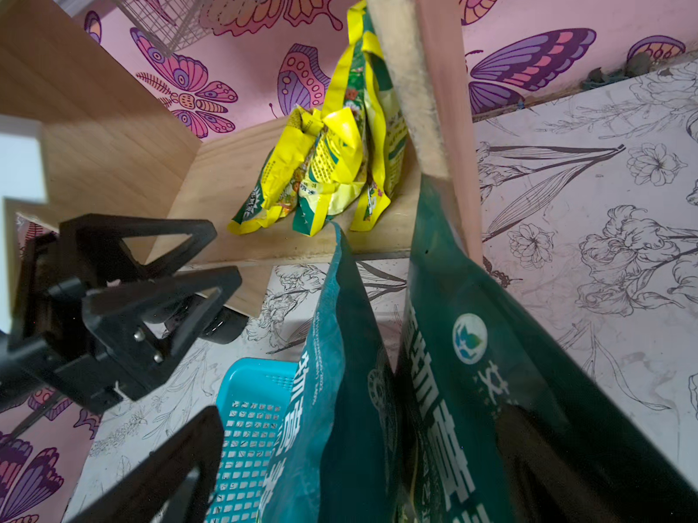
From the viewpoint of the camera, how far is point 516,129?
470mm

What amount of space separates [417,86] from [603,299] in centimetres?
36.2

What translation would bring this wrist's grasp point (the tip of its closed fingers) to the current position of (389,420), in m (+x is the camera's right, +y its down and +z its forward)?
(0.018, 0.034, 0.071)

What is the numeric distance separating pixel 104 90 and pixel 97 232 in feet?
0.85

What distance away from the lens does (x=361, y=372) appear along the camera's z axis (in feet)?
0.52

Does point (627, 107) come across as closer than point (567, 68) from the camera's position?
Yes

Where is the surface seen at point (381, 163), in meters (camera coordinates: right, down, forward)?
(0.020, -0.055, 0.176)

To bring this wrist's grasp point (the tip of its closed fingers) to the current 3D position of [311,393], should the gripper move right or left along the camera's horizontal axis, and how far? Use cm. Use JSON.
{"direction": "left", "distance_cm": 2.9}

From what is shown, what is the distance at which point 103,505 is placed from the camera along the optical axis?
0.210ft

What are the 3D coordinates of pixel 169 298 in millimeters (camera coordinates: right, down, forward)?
(-98, 19, 166)

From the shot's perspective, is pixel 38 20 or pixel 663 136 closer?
pixel 38 20

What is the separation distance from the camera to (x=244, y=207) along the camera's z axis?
0.32 metres

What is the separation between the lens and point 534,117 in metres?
0.46

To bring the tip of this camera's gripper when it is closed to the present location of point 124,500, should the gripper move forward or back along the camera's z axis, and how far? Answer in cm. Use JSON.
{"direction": "back", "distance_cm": 3.1}

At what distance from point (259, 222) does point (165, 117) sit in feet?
0.81

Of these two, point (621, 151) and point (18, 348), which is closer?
point (18, 348)

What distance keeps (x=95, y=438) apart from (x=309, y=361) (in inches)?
26.34

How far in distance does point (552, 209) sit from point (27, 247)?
517 millimetres

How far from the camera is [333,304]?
0.586 ft

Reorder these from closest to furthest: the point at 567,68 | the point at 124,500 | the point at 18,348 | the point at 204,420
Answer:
the point at 124,500
the point at 204,420
the point at 18,348
the point at 567,68

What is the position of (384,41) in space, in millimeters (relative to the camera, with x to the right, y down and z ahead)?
(12, -69, 97)

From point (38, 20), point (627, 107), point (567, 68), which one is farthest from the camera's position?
point (567, 68)

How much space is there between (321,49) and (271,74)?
10.5 centimetres

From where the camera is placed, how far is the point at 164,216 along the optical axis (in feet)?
1.32

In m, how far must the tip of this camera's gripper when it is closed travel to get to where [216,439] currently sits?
0.05

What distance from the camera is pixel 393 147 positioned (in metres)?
0.18

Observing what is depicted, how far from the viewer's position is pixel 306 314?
1.667ft
